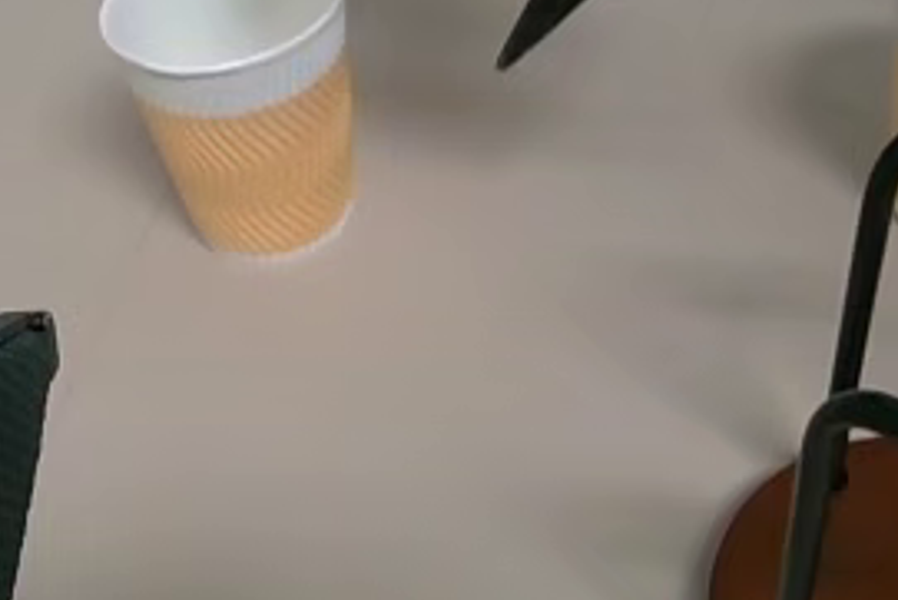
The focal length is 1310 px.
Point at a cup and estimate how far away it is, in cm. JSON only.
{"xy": [223, 21], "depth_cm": 40.2}
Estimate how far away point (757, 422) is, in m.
0.345
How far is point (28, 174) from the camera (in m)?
0.461
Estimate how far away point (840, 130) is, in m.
0.412
